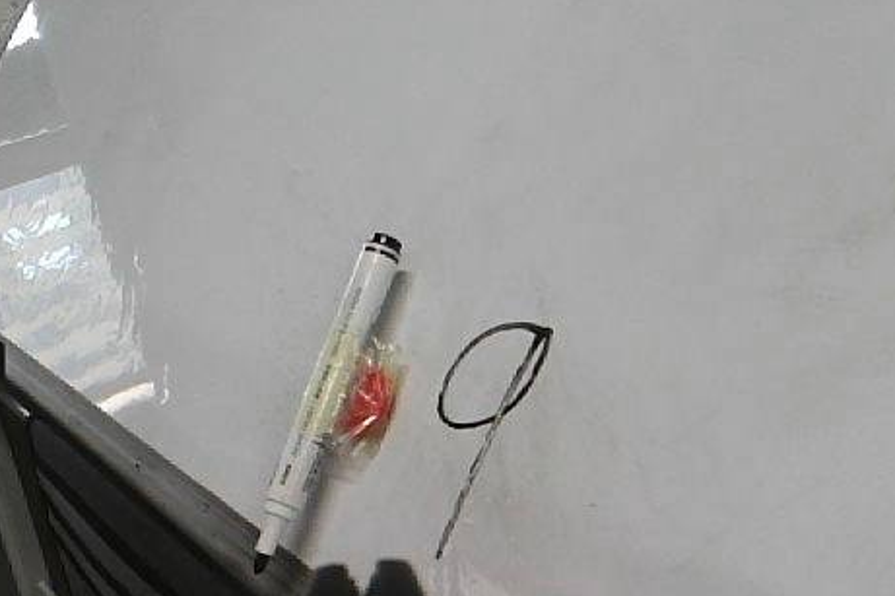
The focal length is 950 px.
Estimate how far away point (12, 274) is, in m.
0.674
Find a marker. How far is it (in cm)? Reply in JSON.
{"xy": [299, 466], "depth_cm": 35.4}
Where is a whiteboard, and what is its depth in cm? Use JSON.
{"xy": [674, 146], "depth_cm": 31.7}
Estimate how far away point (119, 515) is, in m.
0.499
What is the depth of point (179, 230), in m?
0.534
